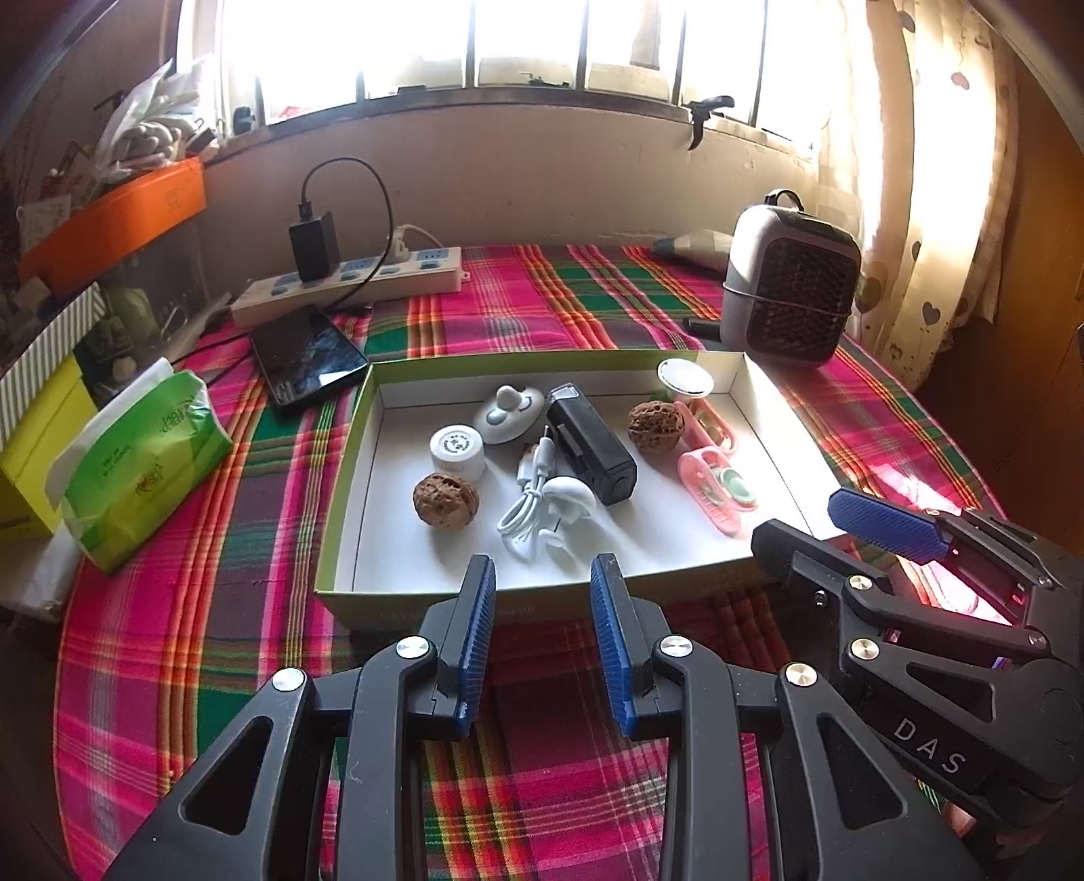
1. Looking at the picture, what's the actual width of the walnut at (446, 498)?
Approximately 30 mm
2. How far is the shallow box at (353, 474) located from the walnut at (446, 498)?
Approximately 50 mm
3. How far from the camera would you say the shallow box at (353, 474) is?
Approximately 184 mm
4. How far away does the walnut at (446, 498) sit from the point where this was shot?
Approximately 175 mm
